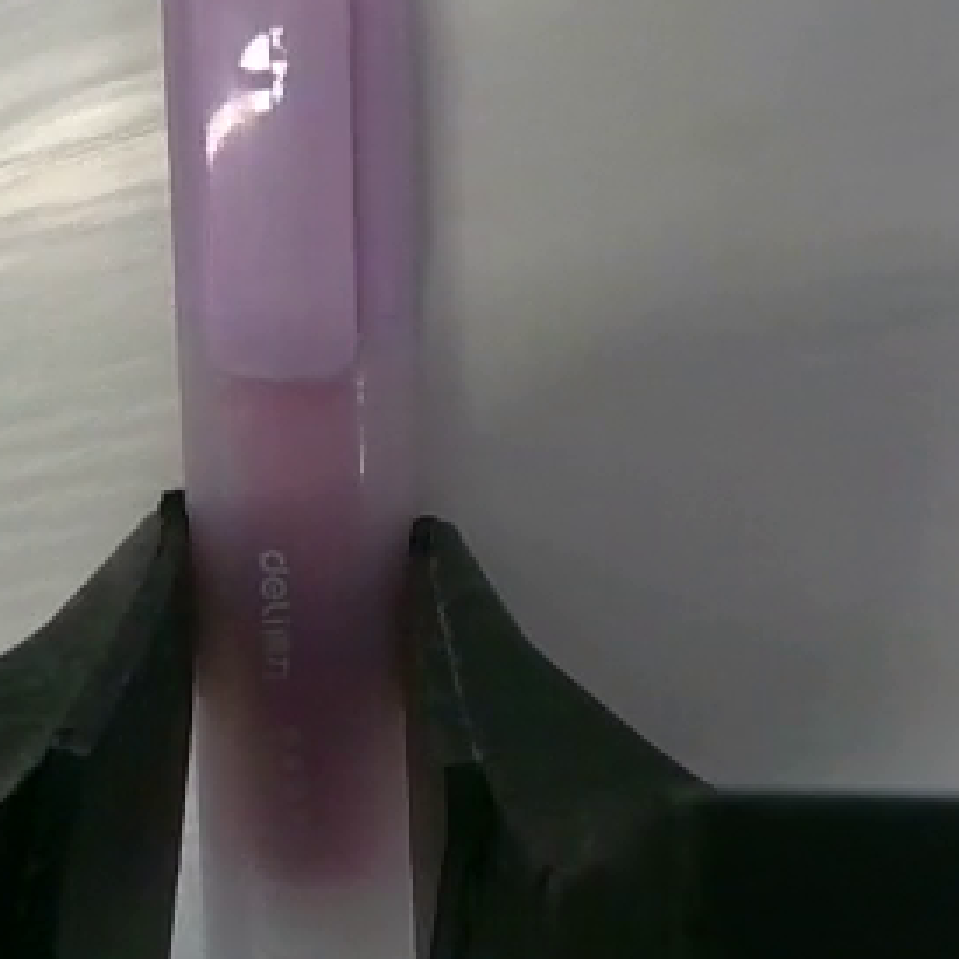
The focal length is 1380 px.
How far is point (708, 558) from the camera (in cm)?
14.8
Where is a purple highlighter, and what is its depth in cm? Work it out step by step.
Position in the image: (292, 57)
Edges: (186, 468), (413, 463)
Size in the image = √((413 − 186)² + (468 − 463)²) = 227 px
Actual size ≈ 2.3 cm
Distance from the camera = focal length × actual size / size in the image = 1380 × 2.3 / 227 = 14.0 cm
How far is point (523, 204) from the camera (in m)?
0.144
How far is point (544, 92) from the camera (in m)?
0.142
